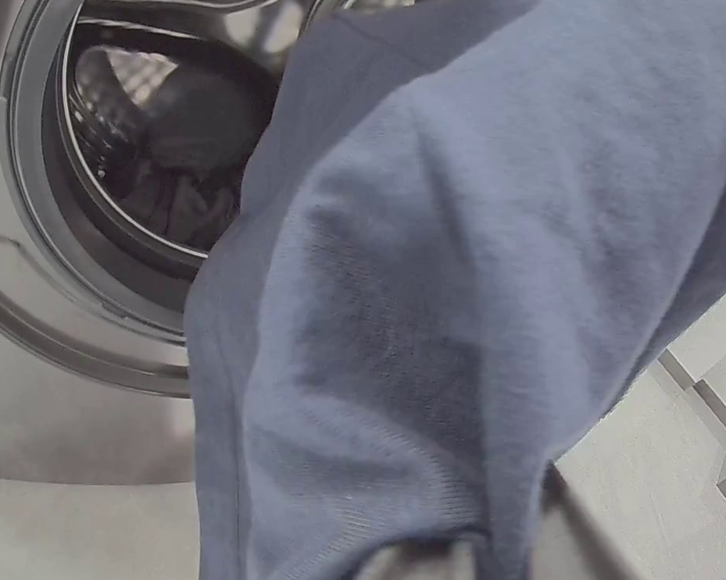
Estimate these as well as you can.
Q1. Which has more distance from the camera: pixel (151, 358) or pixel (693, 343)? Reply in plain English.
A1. It's pixel (693, 343).

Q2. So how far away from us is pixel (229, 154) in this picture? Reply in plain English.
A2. 45.4cm.

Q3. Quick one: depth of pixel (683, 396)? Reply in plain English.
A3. Depth: 172.3cm.

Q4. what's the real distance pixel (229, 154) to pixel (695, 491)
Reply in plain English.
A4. I'd say 173.8cm.

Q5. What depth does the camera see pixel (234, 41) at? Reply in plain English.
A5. Around 40.1cm.

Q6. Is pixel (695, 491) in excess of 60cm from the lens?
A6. Yes.

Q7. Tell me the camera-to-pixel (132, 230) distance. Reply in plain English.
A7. About 30.2cm from the camera.

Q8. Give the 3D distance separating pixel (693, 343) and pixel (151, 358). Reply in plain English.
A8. I'd say 252.9cm.

